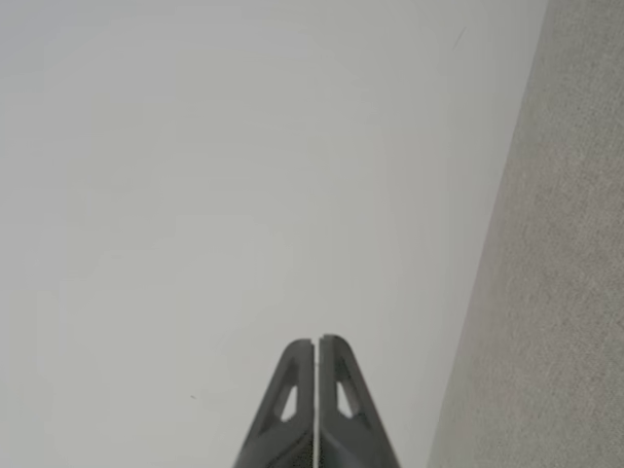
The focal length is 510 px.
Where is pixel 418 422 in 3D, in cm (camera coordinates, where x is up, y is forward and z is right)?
(-27.5, 73.2, 15.7)

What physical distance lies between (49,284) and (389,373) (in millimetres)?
448

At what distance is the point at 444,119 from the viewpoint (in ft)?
1.850

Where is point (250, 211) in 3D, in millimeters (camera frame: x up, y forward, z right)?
(26, 587, -70)

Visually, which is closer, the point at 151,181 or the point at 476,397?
the point at 476,397

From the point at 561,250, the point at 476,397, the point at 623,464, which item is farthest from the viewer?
the point at 476,397

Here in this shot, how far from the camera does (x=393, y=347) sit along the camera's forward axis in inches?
26.64

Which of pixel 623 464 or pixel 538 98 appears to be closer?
pixel 623 464

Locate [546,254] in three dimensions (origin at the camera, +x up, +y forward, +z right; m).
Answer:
(-0.012, 0.292, 0.135)

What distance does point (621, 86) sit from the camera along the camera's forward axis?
0.767 feet

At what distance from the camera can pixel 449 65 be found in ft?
1.777

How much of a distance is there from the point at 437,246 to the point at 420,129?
146 mm

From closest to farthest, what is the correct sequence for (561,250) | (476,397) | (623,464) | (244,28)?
(623,464)
(561,250)
(476,397)
(244,28)

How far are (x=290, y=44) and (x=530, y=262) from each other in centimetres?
33.7

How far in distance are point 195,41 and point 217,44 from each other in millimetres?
21

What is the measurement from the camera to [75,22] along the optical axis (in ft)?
1.610

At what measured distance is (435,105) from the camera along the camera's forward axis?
558 millimetres

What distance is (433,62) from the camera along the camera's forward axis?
540mm

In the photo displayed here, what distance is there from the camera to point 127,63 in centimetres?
51.0

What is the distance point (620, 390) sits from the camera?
0.215m

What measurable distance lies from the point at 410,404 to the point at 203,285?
1.133ft

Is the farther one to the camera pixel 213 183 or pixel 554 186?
pixel 213 183

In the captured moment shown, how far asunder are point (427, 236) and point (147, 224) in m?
0.328
